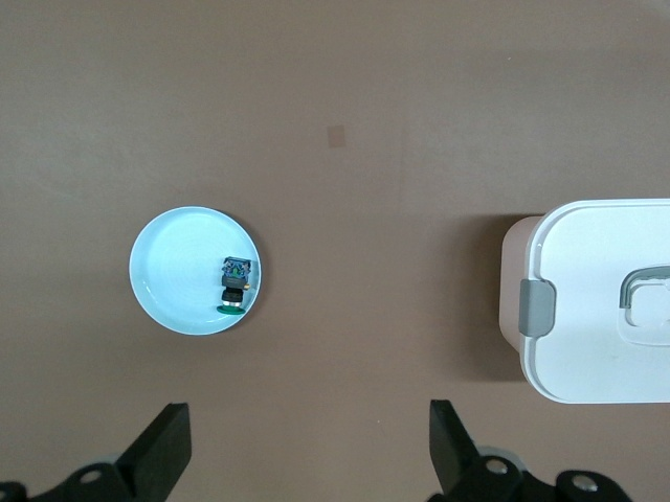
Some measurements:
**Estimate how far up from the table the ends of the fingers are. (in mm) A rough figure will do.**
426 mm

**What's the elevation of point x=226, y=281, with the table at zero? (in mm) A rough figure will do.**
27 mm

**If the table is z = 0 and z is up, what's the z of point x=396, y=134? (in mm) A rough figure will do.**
0 mm

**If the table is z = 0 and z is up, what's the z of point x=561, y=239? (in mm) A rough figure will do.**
153 mm

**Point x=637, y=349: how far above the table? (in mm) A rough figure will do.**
154 mm

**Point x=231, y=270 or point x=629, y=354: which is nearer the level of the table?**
Point x=231, y=270

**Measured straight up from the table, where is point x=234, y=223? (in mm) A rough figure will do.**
18 mm

